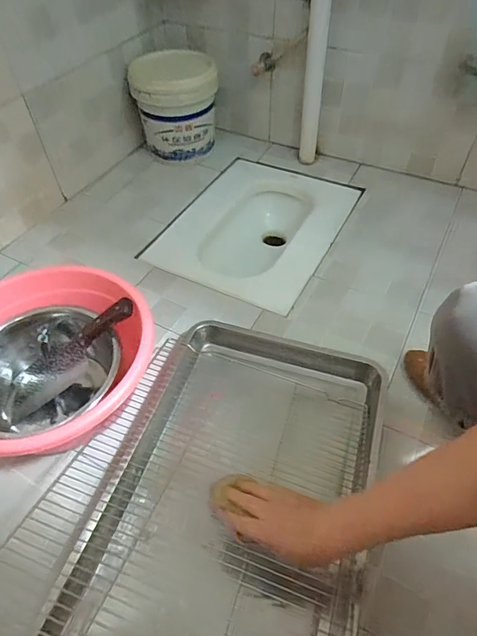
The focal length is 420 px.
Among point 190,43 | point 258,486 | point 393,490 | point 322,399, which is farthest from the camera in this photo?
point 190,43

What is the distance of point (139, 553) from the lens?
0.609 m

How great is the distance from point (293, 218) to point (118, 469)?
872 millimetres

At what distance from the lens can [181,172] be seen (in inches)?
51.90

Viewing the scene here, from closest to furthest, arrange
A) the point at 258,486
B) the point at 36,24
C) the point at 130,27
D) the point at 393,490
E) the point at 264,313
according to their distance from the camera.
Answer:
the point at 393,490 < the point at 258,486 < the point at 264,313 < the point at 36,24 < the point at 130,27

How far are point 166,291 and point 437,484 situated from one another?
0.711 m

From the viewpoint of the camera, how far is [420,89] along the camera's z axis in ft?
3.590

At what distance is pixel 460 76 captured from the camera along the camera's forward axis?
1040mm

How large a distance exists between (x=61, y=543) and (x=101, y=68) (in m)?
1.257

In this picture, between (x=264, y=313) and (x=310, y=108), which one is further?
(x=310, y=108)

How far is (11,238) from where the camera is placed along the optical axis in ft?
3.492

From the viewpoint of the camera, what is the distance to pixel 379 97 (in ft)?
3.780

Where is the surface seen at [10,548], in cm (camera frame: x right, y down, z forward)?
(-31.7, 32.1, 58.3)

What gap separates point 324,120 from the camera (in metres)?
1.263

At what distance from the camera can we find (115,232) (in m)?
1.085

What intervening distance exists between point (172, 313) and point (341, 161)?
77.3 centimetres

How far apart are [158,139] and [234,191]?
280 mm

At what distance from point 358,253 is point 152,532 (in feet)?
2.572

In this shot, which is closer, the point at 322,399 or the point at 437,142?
the point at 322,399

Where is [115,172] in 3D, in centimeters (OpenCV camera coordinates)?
(-37.5, -44.6, 127.9)

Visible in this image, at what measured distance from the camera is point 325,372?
31.57 inches

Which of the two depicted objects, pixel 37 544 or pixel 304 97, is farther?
pixel 304 97

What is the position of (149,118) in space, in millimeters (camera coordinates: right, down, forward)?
(-261, -588, 1231)
